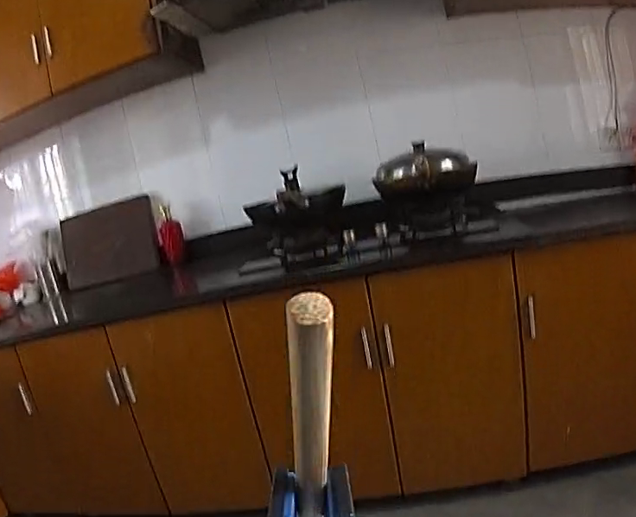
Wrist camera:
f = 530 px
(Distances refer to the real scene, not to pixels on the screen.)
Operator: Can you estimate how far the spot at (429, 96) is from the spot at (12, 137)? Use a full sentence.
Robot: Taking depth into account, the spot at (12, 137) and the spot at (429, 96) are 1.58 metres apart.
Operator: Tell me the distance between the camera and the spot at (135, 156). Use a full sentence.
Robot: From the viewpoint of this photo, the spot at (135, 156) is 1.96 metres away.
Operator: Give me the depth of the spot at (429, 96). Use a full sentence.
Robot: Seen from the camera, the spot at (429, 96) lies at a depth of 1.78 metres.
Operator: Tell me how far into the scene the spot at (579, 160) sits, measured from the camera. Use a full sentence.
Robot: From the lens, the spot at (579, 160) is about 1.74 metres away.
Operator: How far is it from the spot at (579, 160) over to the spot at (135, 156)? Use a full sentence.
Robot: The spot at (579, 160) and the spot at (135, 156) sit about 1.64 metres from each other.
